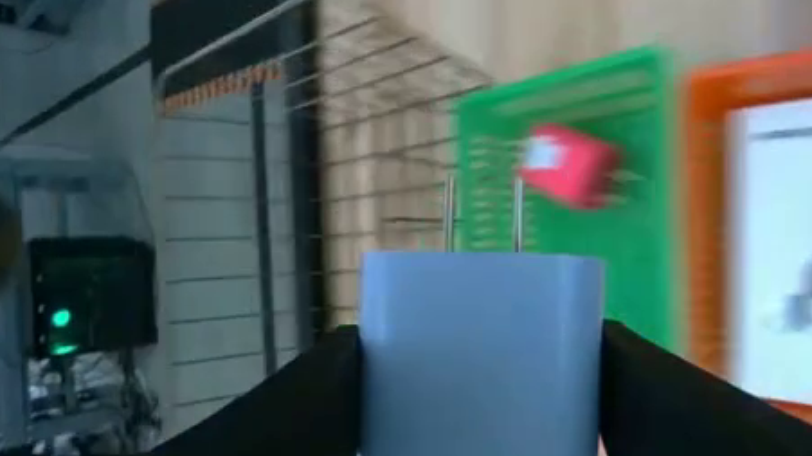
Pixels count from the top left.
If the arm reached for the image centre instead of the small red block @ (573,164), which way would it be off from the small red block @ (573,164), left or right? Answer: left
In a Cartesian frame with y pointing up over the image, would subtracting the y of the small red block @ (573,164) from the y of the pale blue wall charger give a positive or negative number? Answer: negative
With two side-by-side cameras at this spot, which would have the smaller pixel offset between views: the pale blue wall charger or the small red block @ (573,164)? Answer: the small red block
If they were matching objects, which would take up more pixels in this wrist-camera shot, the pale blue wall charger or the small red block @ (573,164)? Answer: the pale blue wall charger
